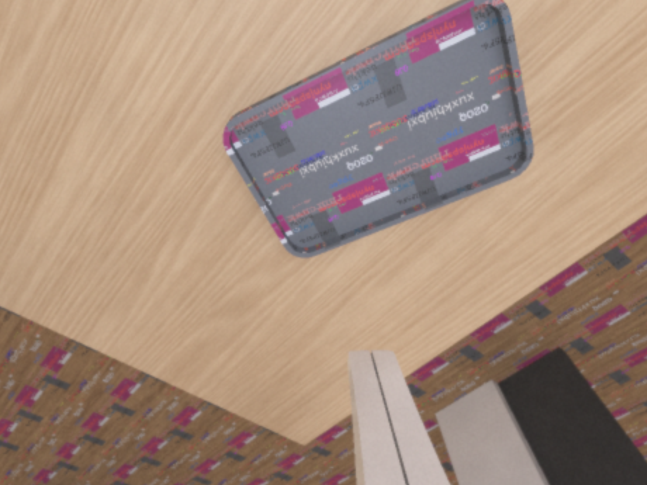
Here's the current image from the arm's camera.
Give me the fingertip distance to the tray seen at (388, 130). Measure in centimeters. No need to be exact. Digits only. 18
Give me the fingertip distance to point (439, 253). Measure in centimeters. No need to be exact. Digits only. 22
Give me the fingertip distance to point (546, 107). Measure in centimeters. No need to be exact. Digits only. 23
